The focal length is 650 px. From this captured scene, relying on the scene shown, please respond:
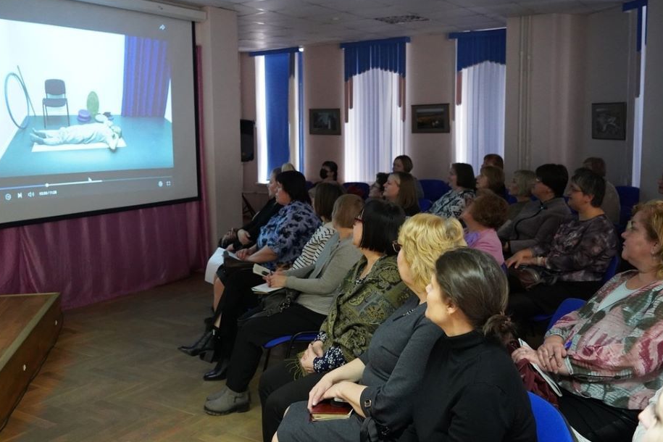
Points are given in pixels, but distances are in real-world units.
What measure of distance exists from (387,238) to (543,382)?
3.20ft

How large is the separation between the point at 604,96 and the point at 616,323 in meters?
6.59

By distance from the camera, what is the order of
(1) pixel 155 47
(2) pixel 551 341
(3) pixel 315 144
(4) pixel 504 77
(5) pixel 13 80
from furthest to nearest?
(3) pixel 315 144 > (4) pixel 504 77 > (1) pixel 155 47 > (5) pixel 13 80 > (2) pixel 551 341

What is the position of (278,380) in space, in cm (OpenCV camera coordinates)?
(-27, 81, 333)

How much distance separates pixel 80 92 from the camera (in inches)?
251

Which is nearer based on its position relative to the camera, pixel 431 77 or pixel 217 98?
pixel 217 98

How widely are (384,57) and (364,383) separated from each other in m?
8.69

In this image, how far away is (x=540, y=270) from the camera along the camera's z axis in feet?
14.9

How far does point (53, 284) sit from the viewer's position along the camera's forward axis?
635 cm

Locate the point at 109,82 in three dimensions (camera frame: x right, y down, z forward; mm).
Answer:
(-2288, -1424, 6682)

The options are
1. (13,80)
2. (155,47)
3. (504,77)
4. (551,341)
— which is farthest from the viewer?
(504,77)

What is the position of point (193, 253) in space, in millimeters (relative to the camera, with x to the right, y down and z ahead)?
(-1674, 389, 7880)

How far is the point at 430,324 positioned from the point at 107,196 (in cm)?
520

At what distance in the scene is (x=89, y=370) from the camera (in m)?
4.72

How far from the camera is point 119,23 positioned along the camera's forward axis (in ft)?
21.8

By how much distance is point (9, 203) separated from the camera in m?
5.82

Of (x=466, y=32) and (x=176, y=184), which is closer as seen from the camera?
(x=176, y=184)

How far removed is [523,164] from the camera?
9023 mm

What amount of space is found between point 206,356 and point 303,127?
7.26 metres

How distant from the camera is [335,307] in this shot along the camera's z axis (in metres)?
3.23

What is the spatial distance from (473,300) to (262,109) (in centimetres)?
1068

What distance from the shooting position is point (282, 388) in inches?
122

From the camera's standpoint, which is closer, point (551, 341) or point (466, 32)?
point (551, 341)
